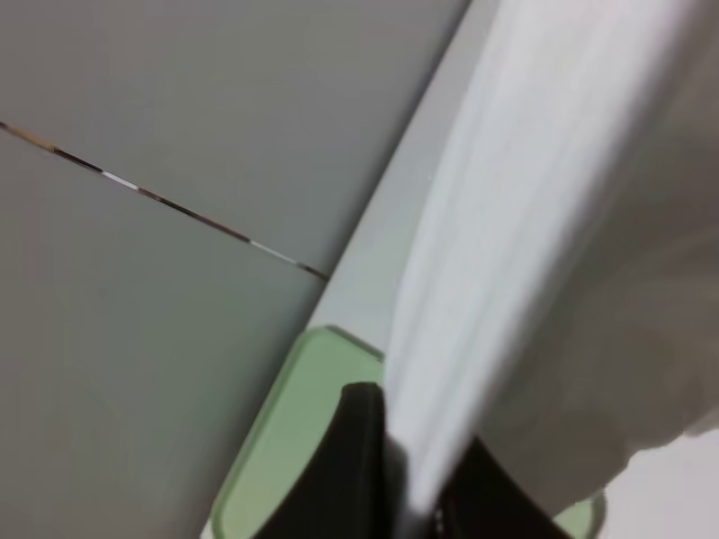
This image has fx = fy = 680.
Depth to the spot at (267, 501), please.
(a) 71 centimeters (b) 37 centimeters
(a) 71 centimeters
From the camera, how far is the spot at (281, 173)?
(a) 70 centimeters (b) 39 centimeters
(a) 70 centimeters
Determine whether the spot at (280, 69) is located at a distance greater than 40 centimeters from the camera.
(a) No (b) Yes
(b) Yes
Report the depth value at the spot at (100, 72).
(a) 6 centimeters (b) 27 centimeters (c) 59 centimeters (d) 12 centimeters
(c) 59 centimeters
How far does the spot at (281, 173) sit from the spot at (182, 133)?
(a) 23 centimeters (b) 11 centimeters (c) 102 centimeters (d) 48 centimeters
(b) 11 centimeters
Depth of the spot at (96, 128) from the viewer?
(a) 61 centimeters (b) 37 centimeters (c) 14 centimeters (d) 23 centimeters
(a) 61 centimeters
How far back from the lens is the spot at (182, 133)?
(a) 133 centimeters (b) 64 centimeters
(b) 64 centimeters
What depth would a depth sensor at the camera report for the spot at (181, 171)?
(a) 66 centimeters (b) 312 centimeters (c) 110 centimeters (d) 186 centimeters
(a) 66 centimeters
